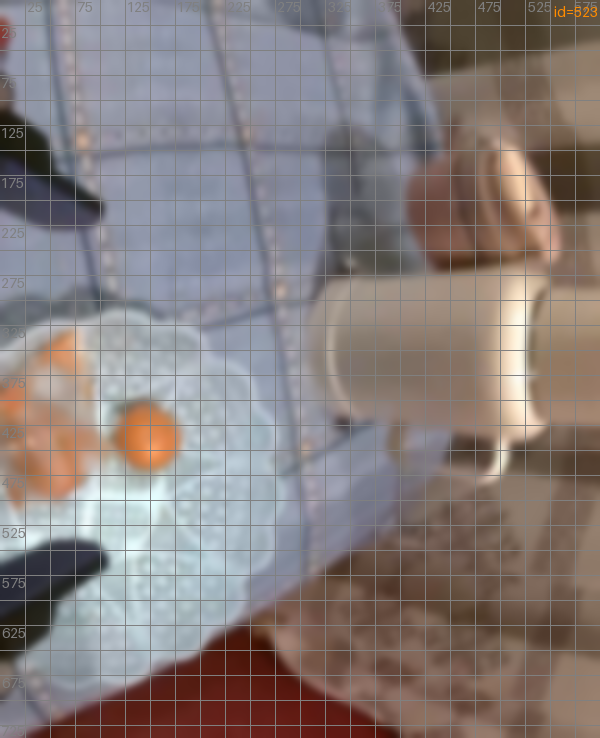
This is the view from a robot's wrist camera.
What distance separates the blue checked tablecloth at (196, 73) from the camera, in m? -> 0.306 meters
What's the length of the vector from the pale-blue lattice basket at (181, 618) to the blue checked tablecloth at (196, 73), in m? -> 0.383 meters
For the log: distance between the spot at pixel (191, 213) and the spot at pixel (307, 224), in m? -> 0.111 meters
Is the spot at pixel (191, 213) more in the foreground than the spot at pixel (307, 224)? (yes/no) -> Yes
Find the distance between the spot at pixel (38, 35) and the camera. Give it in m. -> 0.226 meters
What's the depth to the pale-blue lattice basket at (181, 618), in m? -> 0.279 meters
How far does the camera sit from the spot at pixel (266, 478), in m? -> 0.306 meters
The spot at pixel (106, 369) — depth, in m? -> 0.264 meters
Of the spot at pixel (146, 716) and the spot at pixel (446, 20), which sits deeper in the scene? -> The spot at pixel (146, 716)
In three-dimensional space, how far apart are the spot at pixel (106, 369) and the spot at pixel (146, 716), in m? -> 0.980 meters
